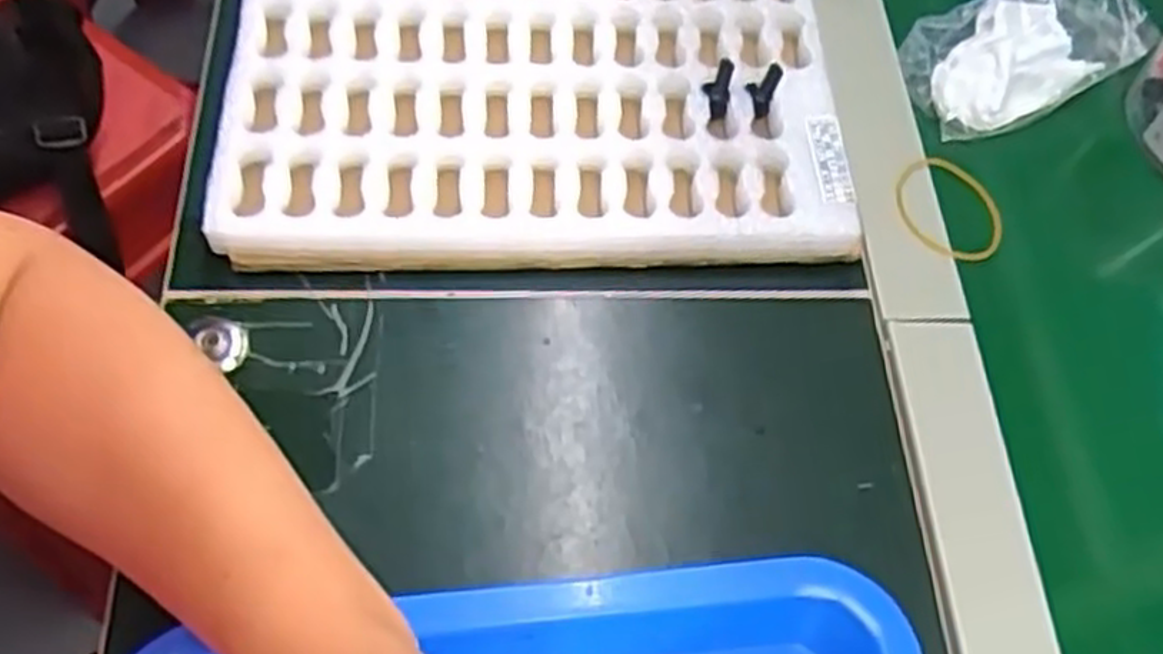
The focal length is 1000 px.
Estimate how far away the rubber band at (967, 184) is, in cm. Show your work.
Edges: (896, 209), (1000, 210)
Real size ≈ 4.9 cm
Apparent size = √((1000 − 896)² + (210 − 209)²) = 104 px
Distance from the camera = focal length × real size ÷ apparent size = 1000 × 4.9 ÷ 104 = 47.1 cm
